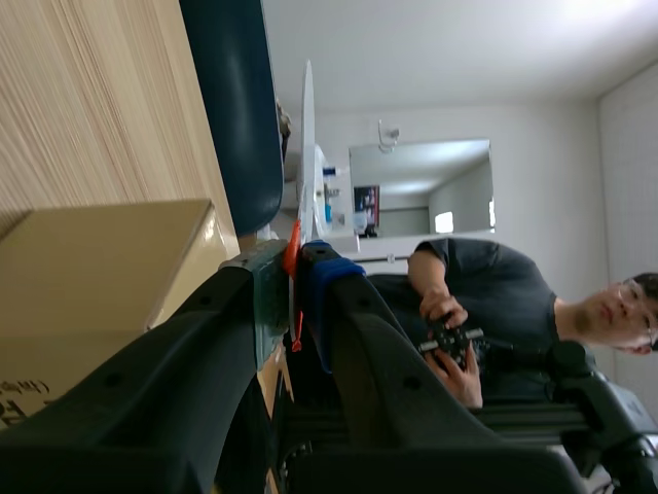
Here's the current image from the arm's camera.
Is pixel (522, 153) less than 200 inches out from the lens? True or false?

true

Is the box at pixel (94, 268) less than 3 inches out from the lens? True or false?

false

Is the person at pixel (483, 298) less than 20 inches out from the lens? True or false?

false

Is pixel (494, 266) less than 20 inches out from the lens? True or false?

false

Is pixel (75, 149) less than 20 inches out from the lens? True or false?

true

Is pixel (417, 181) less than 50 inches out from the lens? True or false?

false

